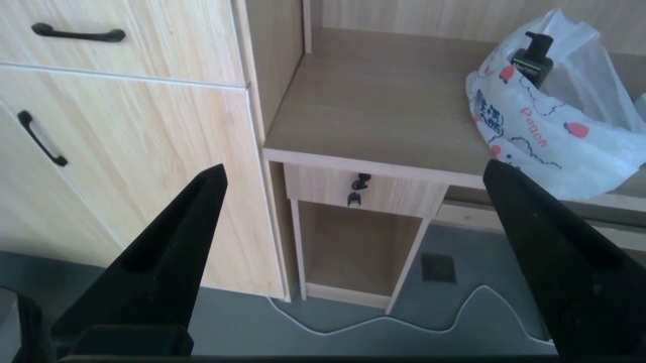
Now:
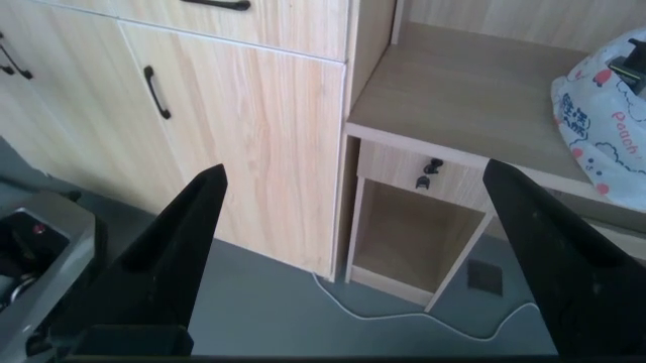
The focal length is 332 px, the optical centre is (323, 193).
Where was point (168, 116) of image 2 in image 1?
[63, 163]
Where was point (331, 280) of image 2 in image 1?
[287, 300]
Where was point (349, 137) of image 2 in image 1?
[271, 163]
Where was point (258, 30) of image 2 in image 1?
[142, 61]
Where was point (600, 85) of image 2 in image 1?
[506, 81]
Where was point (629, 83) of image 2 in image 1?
[531, 75]
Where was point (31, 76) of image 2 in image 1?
out of view
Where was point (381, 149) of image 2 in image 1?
[305, 171]
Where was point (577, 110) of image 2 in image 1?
[490, 107]
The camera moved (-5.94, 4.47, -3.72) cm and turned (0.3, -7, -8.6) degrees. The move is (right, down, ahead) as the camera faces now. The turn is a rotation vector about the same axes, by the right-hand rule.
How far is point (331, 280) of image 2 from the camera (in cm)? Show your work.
In image 1: (287, 300)
Lens distortion: small
Without the rotation = (287, 300) rotated by (-0.3, 7, 8.6) degrees = (312, 297)
Disparity in x = 312 − 331 = -19 px
Pixels from centre = 312 − 323 = -11 px
Depth = (focal length × move right − pixels from centre × move ahead) ÷ disparity = (332 × (-5.94) − (-11) × (-3.72)) ÷ (-19) = (-1972.08 − 40.92) ÷ (-19) = -2013 ÷ (-19) = 105.9 cm
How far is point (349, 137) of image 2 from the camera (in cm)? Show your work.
In image 1: (271, 163)
Lens distortion: small
Without the rotation = (271, 163) rotated by (-0.3, 7, 8.6) degrees = (317, 161)
Disparity in x = 317 − 349 = -32 px
Pixels from centre = 317 − 323 = -6 px
Depth = (focal length × move right − pixels from centre × move ahead) ÷ disparity = (332 × (-5.94) − (-6) × (-3.72)) ÷ (-32) = (-1972.08 − 22.32) ÷ (-32) = -1994.4 ÷ (-32) = 62.3 cm
